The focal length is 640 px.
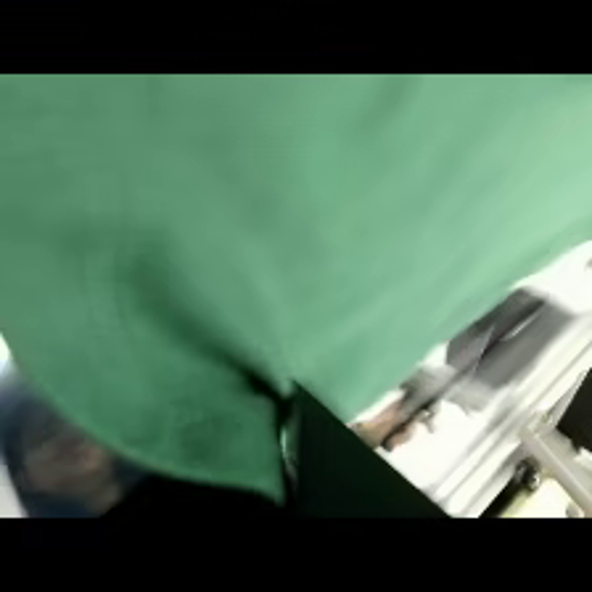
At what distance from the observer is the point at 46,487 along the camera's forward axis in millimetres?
195

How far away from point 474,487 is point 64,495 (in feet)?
1.58

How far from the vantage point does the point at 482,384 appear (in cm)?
47.5

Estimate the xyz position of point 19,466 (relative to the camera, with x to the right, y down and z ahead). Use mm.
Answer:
(-73, 46, 181)

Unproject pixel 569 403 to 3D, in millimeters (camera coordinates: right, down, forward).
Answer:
(312, 103, 675)

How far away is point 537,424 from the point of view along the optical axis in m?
0.57

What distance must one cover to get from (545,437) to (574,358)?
4.47 inches

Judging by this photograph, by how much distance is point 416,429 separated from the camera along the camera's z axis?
1.407 feet

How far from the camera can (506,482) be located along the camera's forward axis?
2.241 ft

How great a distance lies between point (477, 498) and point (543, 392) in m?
0.12

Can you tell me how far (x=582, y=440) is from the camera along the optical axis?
0.68 m

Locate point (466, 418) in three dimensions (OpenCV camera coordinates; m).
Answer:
(0.144, 0.085, 0.480)

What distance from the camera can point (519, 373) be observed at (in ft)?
1.67

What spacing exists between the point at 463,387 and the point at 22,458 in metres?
0.35

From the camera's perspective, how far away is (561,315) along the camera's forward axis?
0.53m

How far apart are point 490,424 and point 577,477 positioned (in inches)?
3.29

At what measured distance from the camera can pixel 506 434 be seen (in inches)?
21.80
